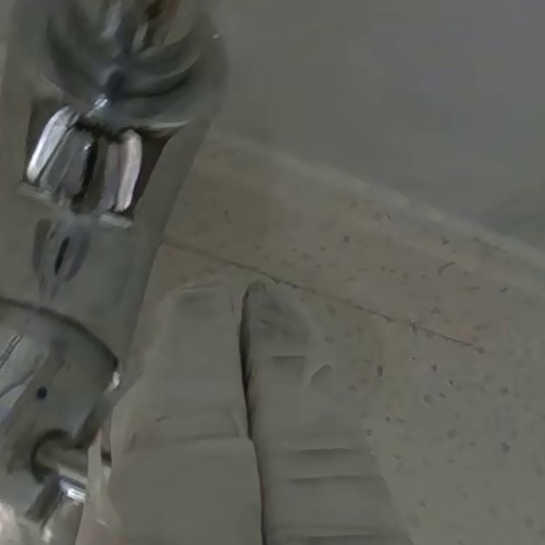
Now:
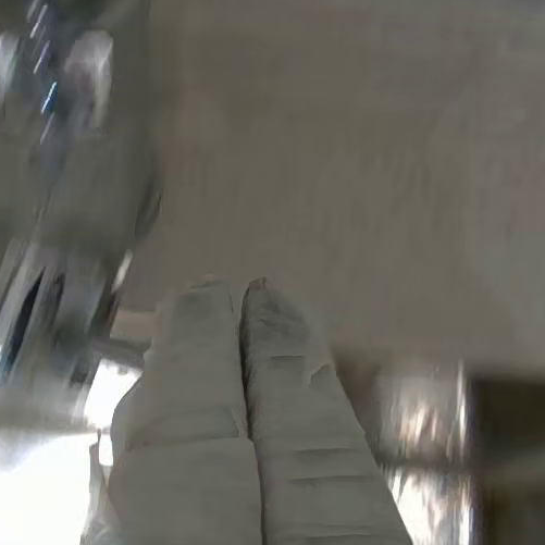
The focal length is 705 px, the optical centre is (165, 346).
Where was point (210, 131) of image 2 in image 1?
[184, 275]
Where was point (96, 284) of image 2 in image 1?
[93, 384]
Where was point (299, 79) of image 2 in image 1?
[279, 247]
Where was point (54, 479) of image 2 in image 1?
out of view
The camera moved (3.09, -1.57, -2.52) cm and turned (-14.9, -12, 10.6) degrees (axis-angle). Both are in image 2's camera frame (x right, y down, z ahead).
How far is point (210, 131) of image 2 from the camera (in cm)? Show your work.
In image 1: (184, 275)
Lens distortion: small
Corrected for the turn = (184, 275) rotated by (14.9, 12, -10.6) degrees = (308, 59)
Parallax in x = 308 - 210 = 98 px
Pixels from centre = 308 - 165 = 143 px
Depth = (focal length * move right - pixels from centre * move ahead) / parallax = (705 * 3.09 - 143 * (-2.52)) / 98 = (2178.45 - (-360.36)) / 98 = 2538.81 / 98 = 25.9 cm
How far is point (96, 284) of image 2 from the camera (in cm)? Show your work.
In image 1: (93, 384)
Lens distortion: small
Corrected for the turn = (93, 384) rotated by (14.9, 12, -10.6) degrees = (232, 198)
Parallax in x = 232 - 96 = 136 px
Pixels from centre = 232 - 165 = 67 px
Depth = (focal length * move right - pixels from centre * move ahead) / parallax = (705 * 3.09 - 67 * (-2.52)) / 136 = (2178.45 - (-168.84)) / 136 = 2347.29 / 136 = 17.3 cm
